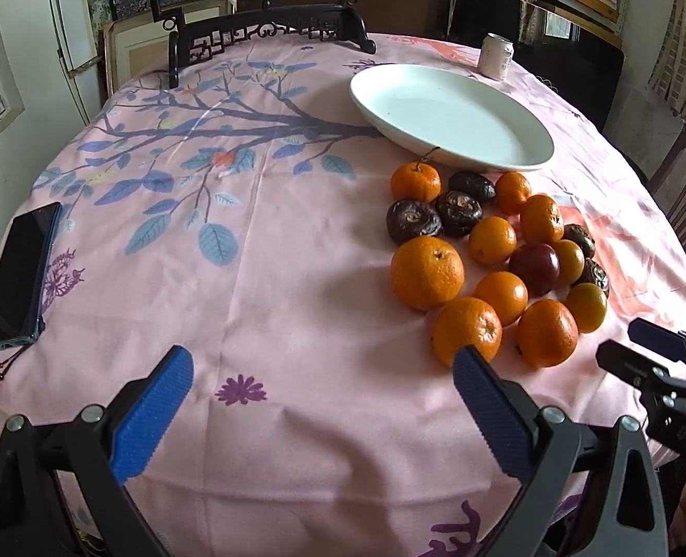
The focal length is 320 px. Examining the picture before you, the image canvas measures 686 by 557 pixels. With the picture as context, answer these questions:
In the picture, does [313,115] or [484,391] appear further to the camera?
[313,115]

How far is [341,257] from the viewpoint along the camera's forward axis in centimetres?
22.0

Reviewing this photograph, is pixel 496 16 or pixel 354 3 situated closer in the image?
pixel 354 3

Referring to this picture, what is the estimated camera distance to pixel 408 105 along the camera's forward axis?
351 mm

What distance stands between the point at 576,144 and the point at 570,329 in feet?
1.261

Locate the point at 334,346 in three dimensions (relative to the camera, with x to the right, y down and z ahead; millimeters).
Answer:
(-5, 39, 183)

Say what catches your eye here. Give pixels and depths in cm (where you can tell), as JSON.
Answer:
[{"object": "dark phone", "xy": [22, 274]}, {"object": "nearby orange", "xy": [467, 332], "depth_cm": 15.7}, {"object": "stem", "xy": [422, 158]}, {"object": "pink tablecloth", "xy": [238, 290], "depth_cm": 19.9}]

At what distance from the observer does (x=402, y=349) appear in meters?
0.184

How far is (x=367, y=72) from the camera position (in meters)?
0.347

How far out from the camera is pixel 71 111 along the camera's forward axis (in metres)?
0.854

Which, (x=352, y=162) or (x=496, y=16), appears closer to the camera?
(x=352, y=162)

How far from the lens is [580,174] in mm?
317

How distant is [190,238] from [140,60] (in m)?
1.378

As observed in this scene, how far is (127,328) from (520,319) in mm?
253

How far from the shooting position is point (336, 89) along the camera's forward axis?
371 mm

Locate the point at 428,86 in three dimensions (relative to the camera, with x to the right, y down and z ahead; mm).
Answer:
(129, -274, 390)

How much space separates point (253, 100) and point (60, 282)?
31.4 cm

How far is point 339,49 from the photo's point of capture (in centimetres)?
49.5
